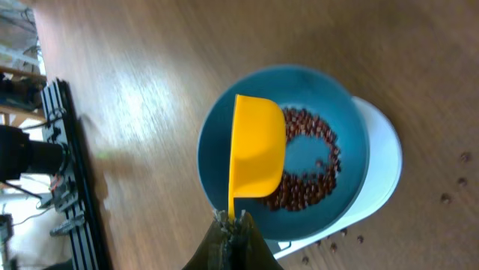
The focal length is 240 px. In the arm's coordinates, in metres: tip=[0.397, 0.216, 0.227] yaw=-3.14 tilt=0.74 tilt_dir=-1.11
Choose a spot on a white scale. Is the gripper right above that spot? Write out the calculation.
White scale: pixel (383, 175)
Where the gripper would land: (302, 202)
Gap right in the picture ~ 0.081 m
Gap up in the picture ~ 0.028 m
Picture right, in the arm's axes = (cos(yaw), sin(yaw)) = (cos(-3.14), sin(-3.14)) = (-1.000, -0.002)
Picture up, in the arm's axes = (-sin(yaw), cos(yaw)) = (0.002, -1.000)
Move = gap right * picture right + gap up * picture up = 0.081 * (-1.000, -0.002) + 0.028 * (0.002, -1.000) = (-0.081, -0.028) m
Goal = tip + move = (0.397, 0.216) + (-0.081, -0.028) = (0.316, 0.188) m
Length of the move = sqrt((-0.081)**2 + (-0.028)**2) = 0.086 m
Lined up (within 0.02 m)? 0.086 >= 0.02, so no
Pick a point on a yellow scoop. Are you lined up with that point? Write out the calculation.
Yellow scoop: pixel (258, 136)
Where the gripper would land: (302, 202)
Gap right in the picture ~ -0.002 m
Gap up in the picture ~ 0.042 m
Picture right, in the arm's axes = (cos(yaw), sin(yaw)) = (cos(-3.14), sin(-3.14)) = (-1.000, -0.002)
Picture up, in the arm's axes = (-sin(yaw), cos(yaw)) = (0.002, -1.000)
Move = gap right * picture right + gap up * picture up = -0.002 * (-1.000, -0.002) + 0.042 * (0.002, -1.000) = (0.002, -0.042) m
Goal = tip + move = (0.397, 0.216) + (0.002, -0.042) = (0.399, 0.174) m
Length of the move = sqrt(0.002**2 + (-0.042)**2) = 0.042 m
Lined up (within 0.02 m)? 0.042 >= 0.02, so no
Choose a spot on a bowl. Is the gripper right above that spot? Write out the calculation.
Bowl: pixel (295, 85)
Where the gripper would land: (302, 202)
Gap right in the picture ~ 0.002 m
Gap up in the picture ~ 0.123 m
Picture right, in the arm's axes = (cos(yaw), sin(yaw)) = (cos(-3.14), sin(-3.14)) = (-1.000, -0.002)
Picture up, in the arm's axes = (-sin(yaw), cos(yaw)) = (0.002, -1.000)
Move = gap right * picture right + gap up * picture up = 0.002 * (-1.000, -0.002) + 0.123 * (0.002, -1.000) = (-0.002, -0.123) m
Goal = tip + move = (0.397, 0.216) + (-0.002, -0.123) = (0.395, 0.093) m
Length of the move = sqrt((-0.002)**2 + (-0.123)**2) = 0.123 m
Lined up (within 0.02 m)? 0.123 >= 0.02, so no
